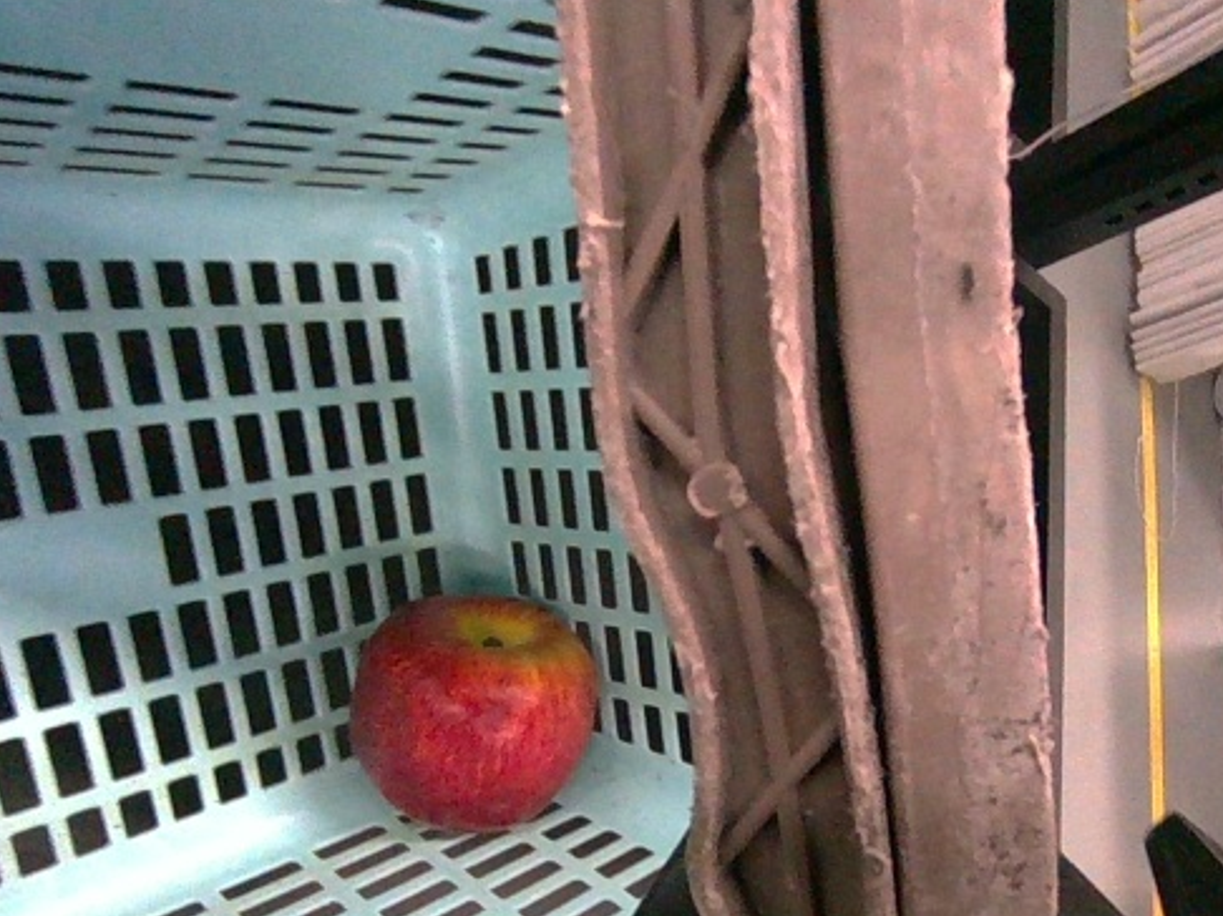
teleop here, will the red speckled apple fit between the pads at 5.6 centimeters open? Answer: no
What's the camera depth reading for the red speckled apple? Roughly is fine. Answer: 30 centimeters
